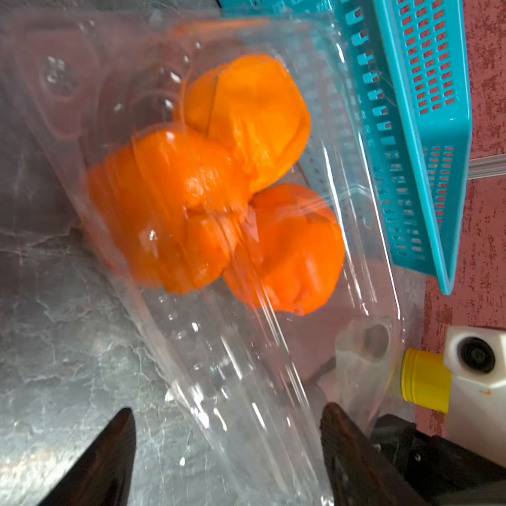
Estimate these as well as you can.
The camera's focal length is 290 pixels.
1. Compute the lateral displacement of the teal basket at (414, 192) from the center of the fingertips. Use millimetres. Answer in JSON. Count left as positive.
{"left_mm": -133}
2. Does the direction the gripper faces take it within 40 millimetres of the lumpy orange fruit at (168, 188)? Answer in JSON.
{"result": false}
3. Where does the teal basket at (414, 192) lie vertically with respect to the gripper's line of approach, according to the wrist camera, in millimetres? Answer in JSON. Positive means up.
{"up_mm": 33}
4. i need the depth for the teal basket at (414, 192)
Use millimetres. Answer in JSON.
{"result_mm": 207}
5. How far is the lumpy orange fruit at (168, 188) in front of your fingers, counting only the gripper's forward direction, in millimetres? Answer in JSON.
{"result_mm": 49}
